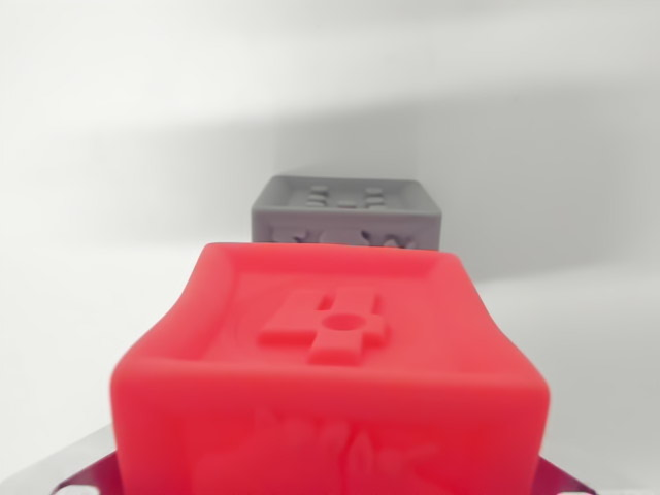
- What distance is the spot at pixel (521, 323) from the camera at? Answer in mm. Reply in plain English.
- The distance between the camera and the spot at pixel (521, 323) comes out to 213 mm.
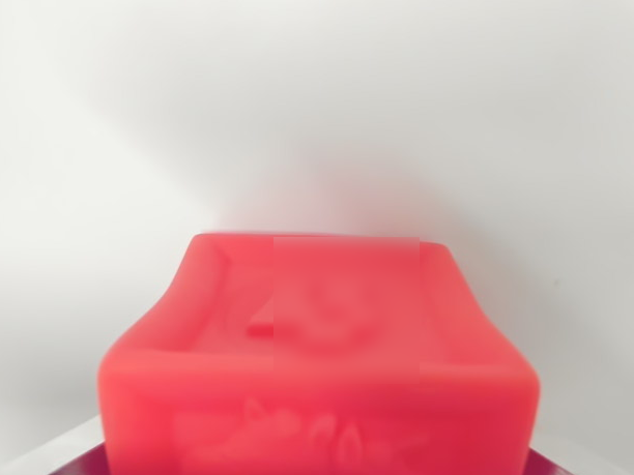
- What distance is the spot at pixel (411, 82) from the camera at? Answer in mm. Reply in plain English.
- The distance between the camera and the spot at pixel (411, 82) comes out to 104 mm.
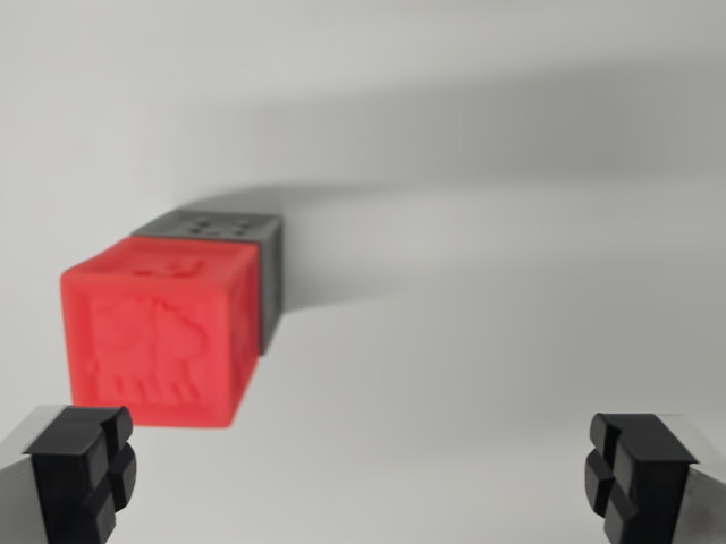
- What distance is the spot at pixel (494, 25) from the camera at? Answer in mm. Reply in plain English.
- The distance between the camera and the spot at pixel (494, 25) comes out to 259 mm.
